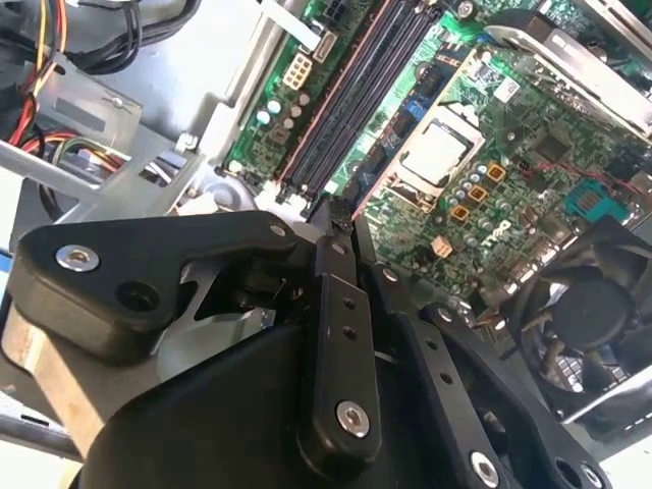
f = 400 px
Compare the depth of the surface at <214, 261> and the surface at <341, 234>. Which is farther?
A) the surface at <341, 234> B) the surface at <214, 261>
A

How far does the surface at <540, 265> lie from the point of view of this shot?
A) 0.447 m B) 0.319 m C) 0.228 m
B

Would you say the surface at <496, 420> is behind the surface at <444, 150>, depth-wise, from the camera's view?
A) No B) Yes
A

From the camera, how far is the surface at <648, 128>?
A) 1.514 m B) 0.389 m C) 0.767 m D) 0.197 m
D

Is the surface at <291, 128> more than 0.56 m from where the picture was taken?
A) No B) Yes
A

